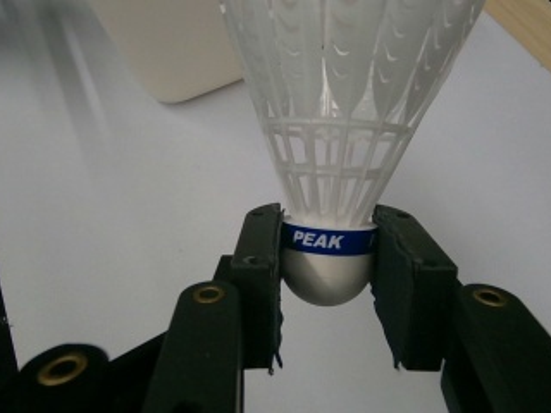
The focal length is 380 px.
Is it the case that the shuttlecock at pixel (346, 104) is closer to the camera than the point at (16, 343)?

yes

